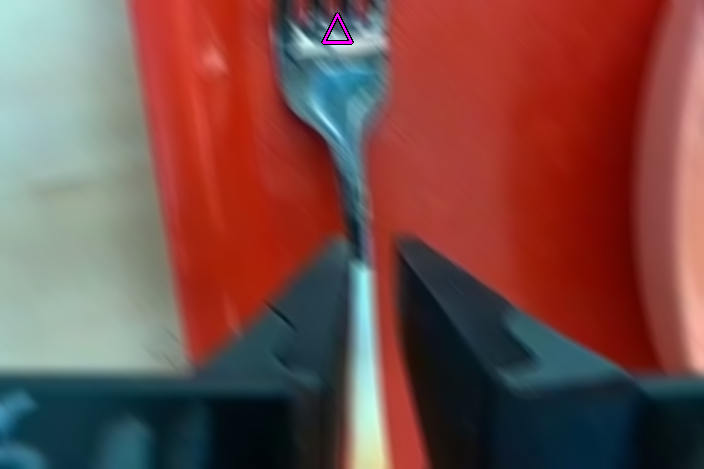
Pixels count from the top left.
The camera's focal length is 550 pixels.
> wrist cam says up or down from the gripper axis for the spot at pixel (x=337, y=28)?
Up
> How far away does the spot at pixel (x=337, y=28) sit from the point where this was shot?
About 13 cm
